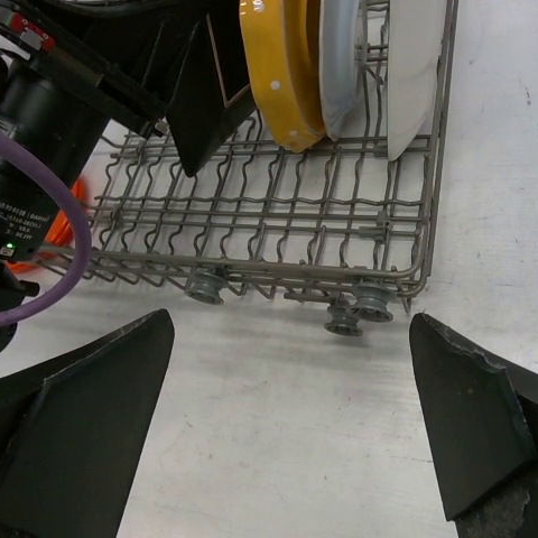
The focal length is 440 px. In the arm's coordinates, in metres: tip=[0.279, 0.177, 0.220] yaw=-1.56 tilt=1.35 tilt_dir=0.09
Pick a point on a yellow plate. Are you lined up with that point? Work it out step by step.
Yellow plate: at (279, 28)
Going straight down, the gripper lands at: (387, 412)
Gap right in the image ≈ -0.029 m
Gap up in the image ≈ 0.221 m
Image right, in the arm's axes = (cos(yaw), sin(yaw)) = (cos(-1.56), sin(-1.56)) = (0.011, -1.000)
Image up, in the arm's axes = (-sin(yaw), cos(yaw)) = (1.000, 0.011)
Move = gap right × image right + gap up × image up = -0.029 × (0.011, -1.000) + 0.221 × (1.000, 0.011) = (0.221, 0.031) m
Goal = tip + move = (0.279, 0.177) + (0.221, 0.031) = (0.500, 0.208) m
Distance to move = √(0.221² + 0.031²) = 0.223 m
Lined up (within 0.02 m)? 0.223 ≥ 0.02, so no
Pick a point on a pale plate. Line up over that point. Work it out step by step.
Pale plate: at (416, 19)
Going straight down, the gripper lands at: (387, 412)
Gap right in the image ≈ 0.058 m
Gap up in the image ≈ 0.209 m
Image right, in the arm's axes = (cos(yaw), sin(yaw)) = (cos(-1.56), sin(-1.56)) = (0.011, -1.000)
Image up, in the arm's axes = (-sin(yaw), cos(yaw)) = (1.000, 0.011)
Move = gap right × image right + gap up × image up = 0.058 × (0.011, -1.000) + 0.209 × (1.000, 0.011) = (0.210, -0.056) m
Goal = tip + move = (0.279, 0.177) + (0.210, -0.056) = (0.489, 0.121) m
Distance to move = √(0.210² + (-0.056)²) = 0.217 m
Lined up to begin with (within 0.02 m)? 0.217 ≥ 0.02, so no
